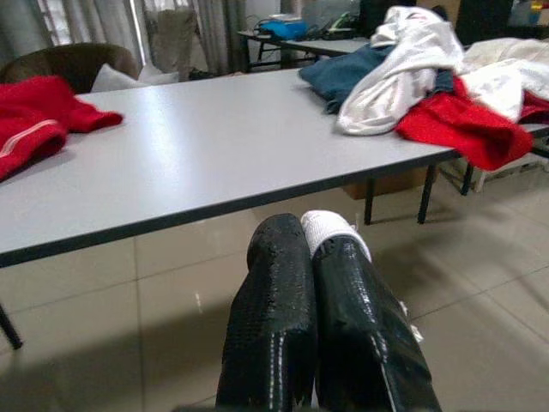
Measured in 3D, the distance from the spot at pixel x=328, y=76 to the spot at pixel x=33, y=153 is nineteen inches.
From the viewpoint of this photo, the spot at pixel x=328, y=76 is twenty-five inches away.
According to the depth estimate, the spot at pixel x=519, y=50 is twenty-five inches from the camera.
